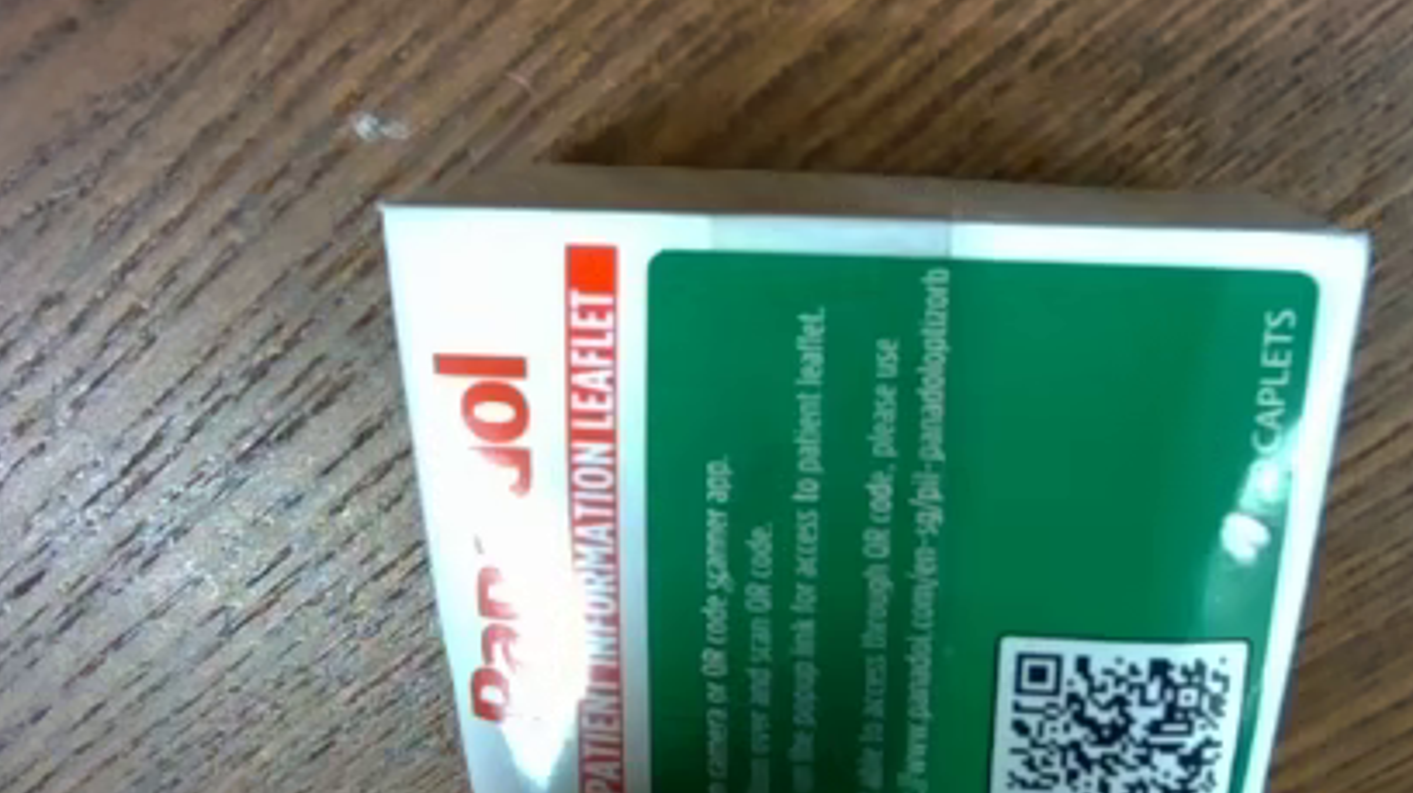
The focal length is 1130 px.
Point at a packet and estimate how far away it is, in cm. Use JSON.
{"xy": [871, 434], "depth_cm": 6.0}
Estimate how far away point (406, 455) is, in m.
0.090
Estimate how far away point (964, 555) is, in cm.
6.1
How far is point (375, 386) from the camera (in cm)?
8.8
